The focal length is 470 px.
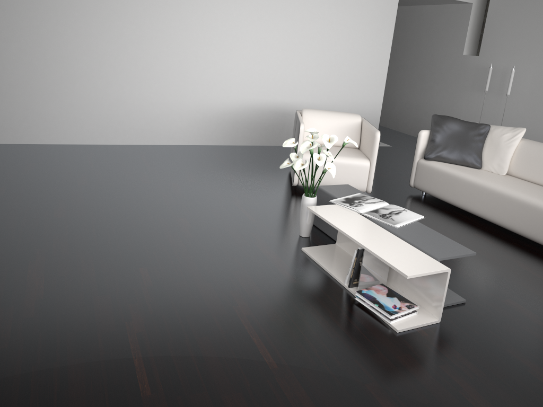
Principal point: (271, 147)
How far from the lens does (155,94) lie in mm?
5524

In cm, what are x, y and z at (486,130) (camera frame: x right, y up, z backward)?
(212, 17, -460)

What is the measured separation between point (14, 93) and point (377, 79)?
183 inches

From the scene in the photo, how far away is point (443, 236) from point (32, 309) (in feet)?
7.48

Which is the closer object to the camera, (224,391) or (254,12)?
(224,391)

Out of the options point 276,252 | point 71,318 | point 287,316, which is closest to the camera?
point 71,318

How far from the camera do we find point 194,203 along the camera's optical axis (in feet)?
12.6

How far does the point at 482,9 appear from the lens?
23.8ft

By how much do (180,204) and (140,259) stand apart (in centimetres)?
99

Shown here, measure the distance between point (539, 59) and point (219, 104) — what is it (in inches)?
167

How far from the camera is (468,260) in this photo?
330 centimetres

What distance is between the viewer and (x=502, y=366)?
217 cm

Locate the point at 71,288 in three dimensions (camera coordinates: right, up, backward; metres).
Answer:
(-1.04, -0.73, -2.43)

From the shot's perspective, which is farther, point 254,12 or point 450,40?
point 450,40

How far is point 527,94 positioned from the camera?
6.31 m

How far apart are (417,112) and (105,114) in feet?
17.5

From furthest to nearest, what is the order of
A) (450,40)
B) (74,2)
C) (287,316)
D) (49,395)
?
(450,40) > (74,2) > (287,316) > (49,395)

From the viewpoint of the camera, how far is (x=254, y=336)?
7.20 feet

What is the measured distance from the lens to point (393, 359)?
214 centimetres

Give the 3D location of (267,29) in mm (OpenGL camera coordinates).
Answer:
(-50, 1492, -5896)

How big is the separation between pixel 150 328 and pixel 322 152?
2625 millimetres

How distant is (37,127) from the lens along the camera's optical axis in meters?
5.09

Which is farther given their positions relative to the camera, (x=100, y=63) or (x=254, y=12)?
(x=254, y=12)
